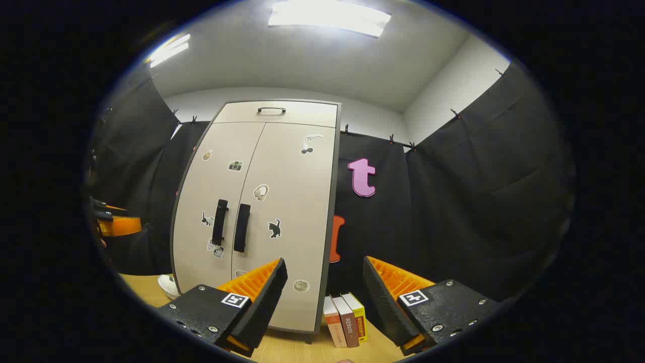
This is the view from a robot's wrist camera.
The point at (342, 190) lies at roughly 1084 mm from the camera.
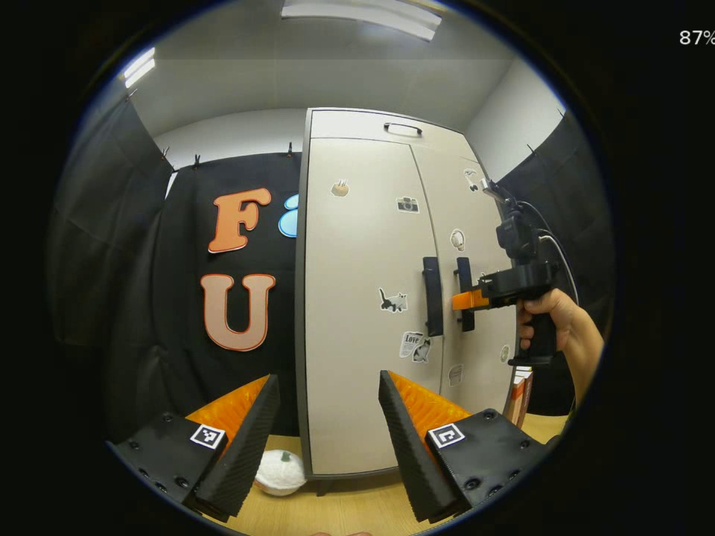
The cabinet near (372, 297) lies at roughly 414 mm from the camera.
